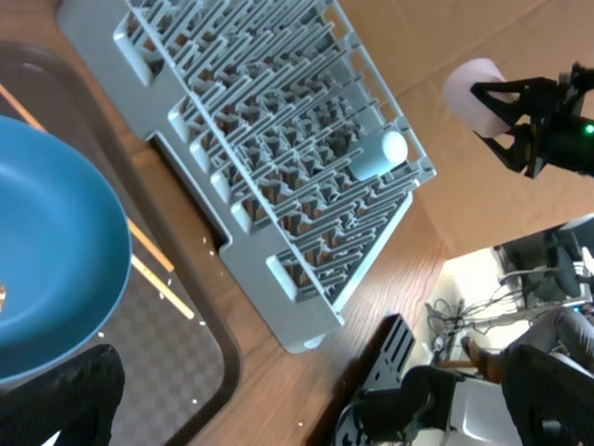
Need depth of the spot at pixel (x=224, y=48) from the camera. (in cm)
The camera is 57.3 cm from the spot at pixel (x=224, y=48).
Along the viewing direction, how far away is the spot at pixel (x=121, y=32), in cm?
Looks like 41.8 cm.
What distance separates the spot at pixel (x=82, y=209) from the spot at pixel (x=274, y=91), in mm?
Roughly 385 mm.
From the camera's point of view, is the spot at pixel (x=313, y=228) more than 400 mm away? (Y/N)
Y.
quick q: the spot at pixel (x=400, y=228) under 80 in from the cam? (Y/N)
Y.
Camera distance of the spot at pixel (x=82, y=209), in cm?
About 36.9 cm from the camera.
